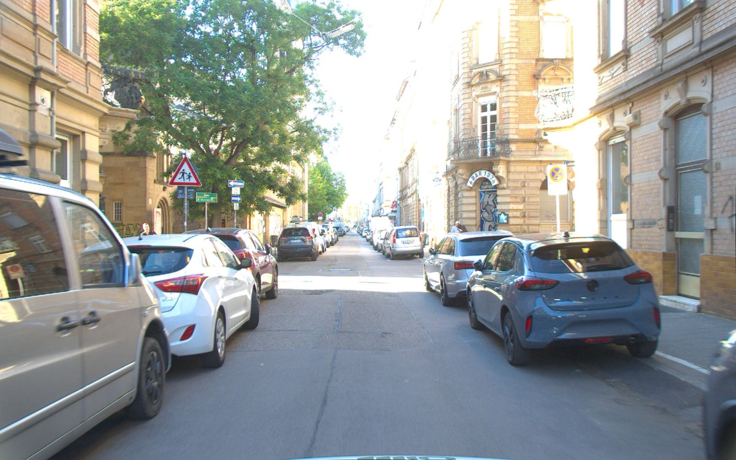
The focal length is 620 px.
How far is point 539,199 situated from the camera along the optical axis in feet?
97.1

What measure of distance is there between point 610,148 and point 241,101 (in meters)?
15.4

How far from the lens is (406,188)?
66220 millimetres

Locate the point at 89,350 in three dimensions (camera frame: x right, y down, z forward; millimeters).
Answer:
(-1791, 743, 3893)

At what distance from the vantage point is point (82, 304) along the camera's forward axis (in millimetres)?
3839

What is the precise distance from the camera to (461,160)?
99.7 feet

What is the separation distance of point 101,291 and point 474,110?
28.3 meters

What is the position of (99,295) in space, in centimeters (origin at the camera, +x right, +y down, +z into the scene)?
(-184, 44, 414)

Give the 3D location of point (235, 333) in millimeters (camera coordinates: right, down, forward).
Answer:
(-1783, 1312, 7943)

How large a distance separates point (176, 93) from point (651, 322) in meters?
21.2

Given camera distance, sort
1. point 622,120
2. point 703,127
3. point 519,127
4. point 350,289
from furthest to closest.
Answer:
point 519,127 → point 350,289 → point 622,120 → point 703,127

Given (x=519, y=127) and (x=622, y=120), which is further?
(x=519, y=127)

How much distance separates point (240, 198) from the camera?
95.8 feet

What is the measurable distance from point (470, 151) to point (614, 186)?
17285mm

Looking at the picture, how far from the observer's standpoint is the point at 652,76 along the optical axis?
38.7 feet

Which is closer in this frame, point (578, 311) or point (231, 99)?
point (578, 311)

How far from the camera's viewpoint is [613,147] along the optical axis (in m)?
14.4

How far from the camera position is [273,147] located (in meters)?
30.9

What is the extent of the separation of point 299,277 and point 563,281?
42.3 feet

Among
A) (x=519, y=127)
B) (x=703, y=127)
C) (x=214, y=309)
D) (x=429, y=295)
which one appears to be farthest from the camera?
(x=519, y=127)

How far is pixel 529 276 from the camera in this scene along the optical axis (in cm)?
697

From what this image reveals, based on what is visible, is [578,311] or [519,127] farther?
[519,127]

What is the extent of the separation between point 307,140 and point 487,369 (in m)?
27.4
